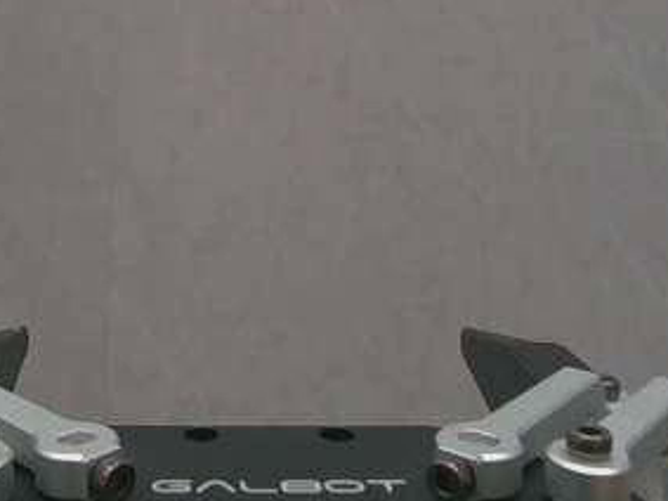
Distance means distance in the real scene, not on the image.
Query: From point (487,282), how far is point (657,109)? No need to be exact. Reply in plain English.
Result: The vector from point (487,282) to point (657,109) has a length of 293 mm.
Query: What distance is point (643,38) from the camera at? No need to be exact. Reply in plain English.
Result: The scene depth at point (643,38) is 1074 mm.
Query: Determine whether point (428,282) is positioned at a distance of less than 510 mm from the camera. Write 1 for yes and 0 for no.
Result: 0
